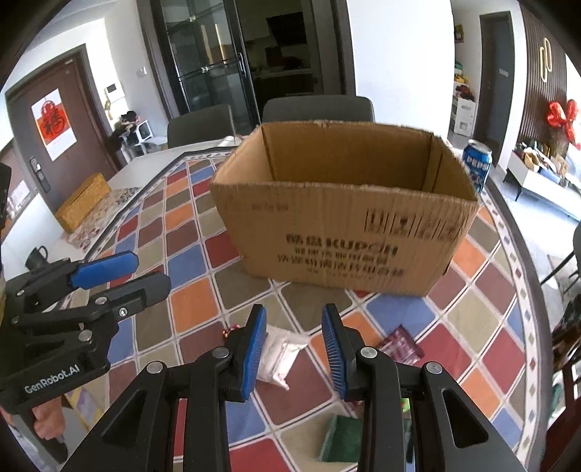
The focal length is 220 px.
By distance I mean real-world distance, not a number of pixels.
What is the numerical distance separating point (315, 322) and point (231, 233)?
0.13 m

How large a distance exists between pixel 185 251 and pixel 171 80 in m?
1.90

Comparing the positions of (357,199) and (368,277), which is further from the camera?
(368,277)

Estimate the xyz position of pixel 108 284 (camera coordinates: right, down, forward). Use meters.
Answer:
(-0.363, 0.067, 0.324)

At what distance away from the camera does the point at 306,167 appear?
30.0 centimetres

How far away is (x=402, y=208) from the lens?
146 mm

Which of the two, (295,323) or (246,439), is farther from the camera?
(295,323)

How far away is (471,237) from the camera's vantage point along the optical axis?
280mm

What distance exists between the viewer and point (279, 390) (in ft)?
0.64

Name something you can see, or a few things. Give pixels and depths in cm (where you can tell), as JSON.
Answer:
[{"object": "white packet", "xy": [283, 356], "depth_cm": 19.8}, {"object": "yellow box", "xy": [84, 203]}, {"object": "green packet", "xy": [340, 439], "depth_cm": 14.6}, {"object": "blue Pepsi can", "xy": [478, 163], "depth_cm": 27.9}, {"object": "open cardboard box", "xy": [345, 225], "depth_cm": 17.6}, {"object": "maroon packet", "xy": [398, 343], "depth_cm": 20.2}]

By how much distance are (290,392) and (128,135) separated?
2.34 metres

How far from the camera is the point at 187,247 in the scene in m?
0.35

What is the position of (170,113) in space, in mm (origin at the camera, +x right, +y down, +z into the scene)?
(-1067, -1182, 1456)

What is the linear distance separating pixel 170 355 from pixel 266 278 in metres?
0.17

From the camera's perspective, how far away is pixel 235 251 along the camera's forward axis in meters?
0.33

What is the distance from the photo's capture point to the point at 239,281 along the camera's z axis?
29.3 cm

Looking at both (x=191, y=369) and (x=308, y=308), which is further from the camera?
(x=308, y=308)

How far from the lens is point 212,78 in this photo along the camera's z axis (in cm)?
126.6
